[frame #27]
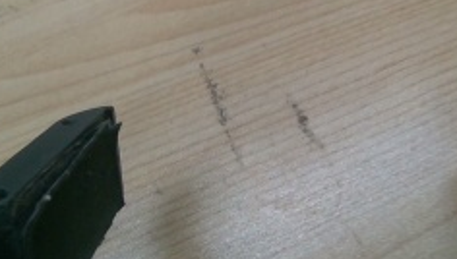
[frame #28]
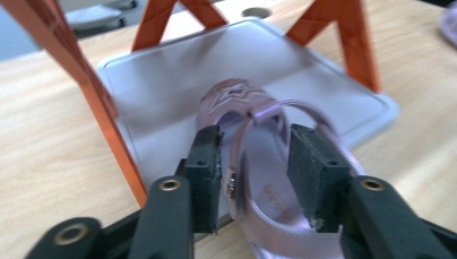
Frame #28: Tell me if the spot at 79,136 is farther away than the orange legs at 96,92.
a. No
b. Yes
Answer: b
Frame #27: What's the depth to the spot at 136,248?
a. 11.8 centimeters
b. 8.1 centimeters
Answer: a
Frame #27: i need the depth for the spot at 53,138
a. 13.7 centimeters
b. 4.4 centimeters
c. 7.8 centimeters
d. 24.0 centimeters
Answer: c
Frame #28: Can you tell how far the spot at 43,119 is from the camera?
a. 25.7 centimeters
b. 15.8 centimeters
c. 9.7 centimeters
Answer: a
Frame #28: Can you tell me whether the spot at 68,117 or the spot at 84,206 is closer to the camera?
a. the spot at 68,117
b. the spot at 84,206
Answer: b
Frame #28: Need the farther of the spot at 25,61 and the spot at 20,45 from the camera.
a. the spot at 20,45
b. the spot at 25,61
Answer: a
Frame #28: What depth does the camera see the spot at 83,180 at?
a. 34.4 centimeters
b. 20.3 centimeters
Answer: b
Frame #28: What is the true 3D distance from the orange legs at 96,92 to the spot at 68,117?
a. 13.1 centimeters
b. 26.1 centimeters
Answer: a
